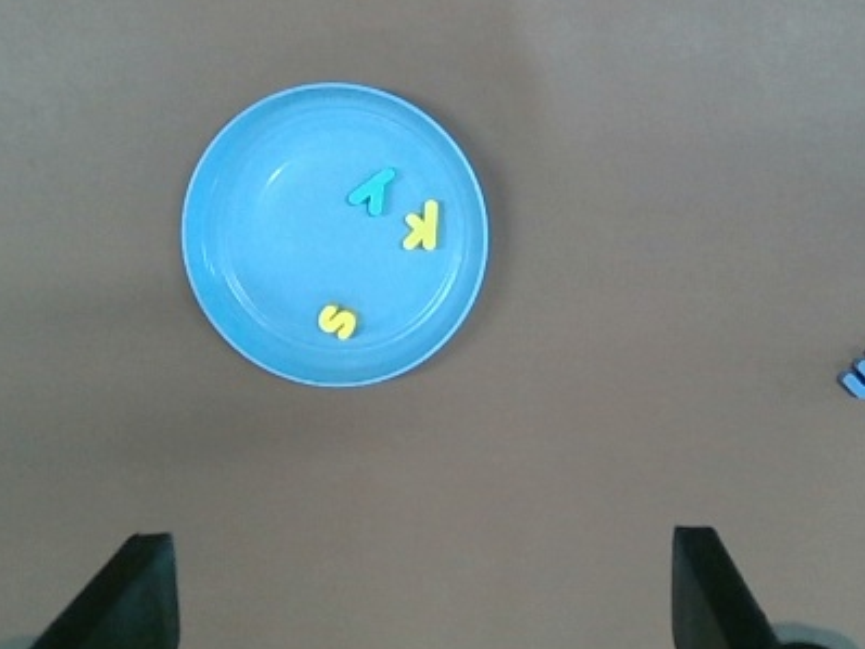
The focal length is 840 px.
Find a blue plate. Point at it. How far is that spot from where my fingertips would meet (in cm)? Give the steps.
Where the fingertips would meet: pixel (428, 546), depth: about 16.4 cm
Blue plate: pixel (269, 244), depth: about 56.2 cm
Ahead = object depth - fingertip depth = 56.2 - 16.4 = 39.8 cm
Right of the fingertips: about -13.1 cm
Down from the fingertips: about -5.2 cm
Total distance = sqrt(ahead^2 + right^2 + down^2) = sqrt(39.8^2 + (-13.1)^2 + (-5.2)^2) = 42.2 cm
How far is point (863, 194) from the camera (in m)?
0.568
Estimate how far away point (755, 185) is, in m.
0.566
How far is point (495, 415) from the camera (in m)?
0.584
